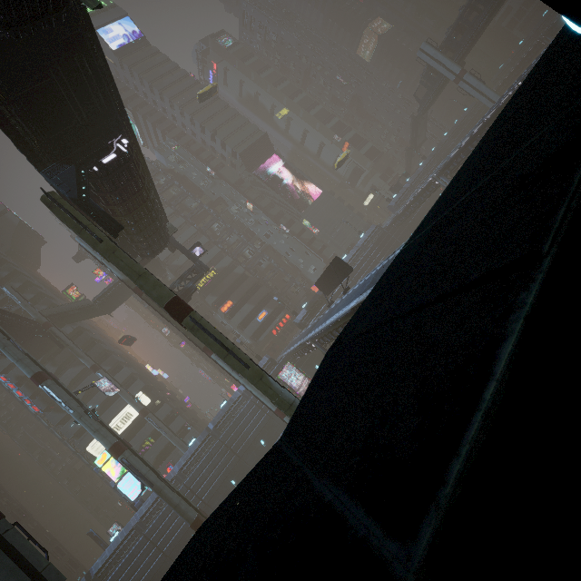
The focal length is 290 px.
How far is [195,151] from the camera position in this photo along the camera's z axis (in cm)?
6706

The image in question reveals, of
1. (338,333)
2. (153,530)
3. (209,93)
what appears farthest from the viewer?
(209,93)

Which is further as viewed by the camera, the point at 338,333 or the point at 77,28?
the point at 338,333

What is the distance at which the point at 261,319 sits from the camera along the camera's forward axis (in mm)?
52344

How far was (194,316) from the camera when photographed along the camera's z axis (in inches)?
522

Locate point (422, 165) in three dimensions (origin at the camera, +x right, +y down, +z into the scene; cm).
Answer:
(2727, -2577, 5997)

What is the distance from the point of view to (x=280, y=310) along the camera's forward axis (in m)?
54.0

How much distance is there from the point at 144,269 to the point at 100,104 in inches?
368

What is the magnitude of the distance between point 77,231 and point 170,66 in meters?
72.9

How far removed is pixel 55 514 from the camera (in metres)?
75.6

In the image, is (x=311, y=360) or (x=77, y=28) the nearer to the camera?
(x=77, y=28)

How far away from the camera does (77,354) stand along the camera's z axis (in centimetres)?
3928

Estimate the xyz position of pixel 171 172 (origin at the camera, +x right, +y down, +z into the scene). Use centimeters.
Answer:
(-2554, -2515, 6216)

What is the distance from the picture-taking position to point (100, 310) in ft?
150

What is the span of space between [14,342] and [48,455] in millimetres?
57321

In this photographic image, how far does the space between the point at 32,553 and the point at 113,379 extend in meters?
32.4

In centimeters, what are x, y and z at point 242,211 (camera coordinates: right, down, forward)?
(-1022, -1684, 6228)

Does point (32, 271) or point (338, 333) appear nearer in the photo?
point (338, 333)

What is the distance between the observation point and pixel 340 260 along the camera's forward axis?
25781 millimetres

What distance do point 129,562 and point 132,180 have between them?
129 ft

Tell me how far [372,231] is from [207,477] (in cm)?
4474

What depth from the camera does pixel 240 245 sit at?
57.5m

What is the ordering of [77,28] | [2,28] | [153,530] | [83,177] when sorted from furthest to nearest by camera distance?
1. [153,530]
2. [83,177]
3. [77,28]
4. [2,28]
